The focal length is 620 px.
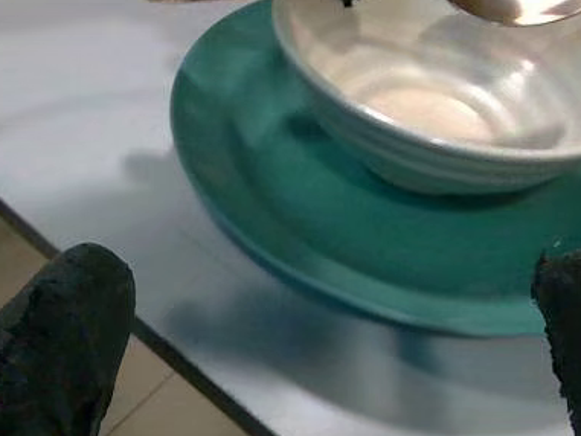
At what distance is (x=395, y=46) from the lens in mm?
294

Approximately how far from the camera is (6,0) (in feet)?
1.151

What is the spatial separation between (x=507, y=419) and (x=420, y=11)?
0.187 meters

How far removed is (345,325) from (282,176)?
7.3 centimetres

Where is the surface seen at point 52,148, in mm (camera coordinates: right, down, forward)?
(-105, -31, 274)

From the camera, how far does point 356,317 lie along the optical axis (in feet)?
0.744

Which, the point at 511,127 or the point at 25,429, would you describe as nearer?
the point at 25,429

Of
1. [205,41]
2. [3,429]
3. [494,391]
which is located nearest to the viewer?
[3,429]

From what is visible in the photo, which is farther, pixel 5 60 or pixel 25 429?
pixel 5 60

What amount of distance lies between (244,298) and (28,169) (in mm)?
113

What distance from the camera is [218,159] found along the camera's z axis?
24.4cm

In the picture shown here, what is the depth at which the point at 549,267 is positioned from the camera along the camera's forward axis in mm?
95

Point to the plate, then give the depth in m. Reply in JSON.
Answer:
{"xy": [449, 250], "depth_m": 0.249}

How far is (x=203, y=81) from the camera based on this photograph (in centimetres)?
26.5

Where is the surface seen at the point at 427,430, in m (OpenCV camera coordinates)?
(0.045, 0.070, 0.203)

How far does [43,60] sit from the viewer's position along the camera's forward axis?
1.034 feet

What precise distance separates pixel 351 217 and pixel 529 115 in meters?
0.097

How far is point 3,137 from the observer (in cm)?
27.6
